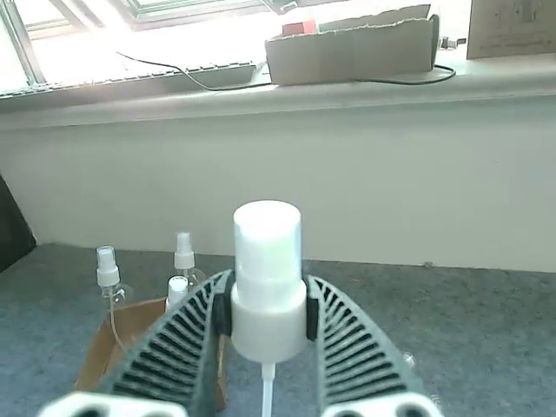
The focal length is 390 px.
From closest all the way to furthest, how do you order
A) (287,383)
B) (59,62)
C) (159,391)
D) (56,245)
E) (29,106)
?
1. (159,391)
2. (287,383)
3. (29,106)
4. (56,245)
5. (59,62)

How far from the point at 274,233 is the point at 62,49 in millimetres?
1003

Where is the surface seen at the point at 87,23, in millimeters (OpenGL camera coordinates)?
(-441, 409, -863)

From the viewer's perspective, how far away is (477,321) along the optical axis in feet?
1.478

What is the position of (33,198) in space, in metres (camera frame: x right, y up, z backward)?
(-0.446, 0.018, -0.690)

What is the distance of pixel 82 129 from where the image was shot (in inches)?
22.91

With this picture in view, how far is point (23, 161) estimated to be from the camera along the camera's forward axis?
0.648 metres

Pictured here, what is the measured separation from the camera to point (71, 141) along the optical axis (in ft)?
1.966

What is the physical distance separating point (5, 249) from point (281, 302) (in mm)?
770

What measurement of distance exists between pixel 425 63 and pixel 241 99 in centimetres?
20.4

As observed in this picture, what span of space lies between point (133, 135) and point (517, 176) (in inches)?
19.73

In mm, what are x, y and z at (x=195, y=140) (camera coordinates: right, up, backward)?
(-127, 94, -538)

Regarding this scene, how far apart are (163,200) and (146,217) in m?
0.056

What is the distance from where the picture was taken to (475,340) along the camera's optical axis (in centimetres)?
42.8

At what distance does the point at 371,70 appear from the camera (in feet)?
1.338

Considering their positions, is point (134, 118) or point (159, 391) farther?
point (134, 118)

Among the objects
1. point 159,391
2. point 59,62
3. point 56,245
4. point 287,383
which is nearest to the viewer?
point 159,391

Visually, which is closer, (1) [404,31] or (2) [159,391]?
(2) [159,391]

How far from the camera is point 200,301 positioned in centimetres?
11.2

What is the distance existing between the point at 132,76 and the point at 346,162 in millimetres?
291

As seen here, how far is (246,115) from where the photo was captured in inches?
19.61

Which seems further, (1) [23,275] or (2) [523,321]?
(1) [23,275]

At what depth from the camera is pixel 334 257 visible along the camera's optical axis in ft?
1.900
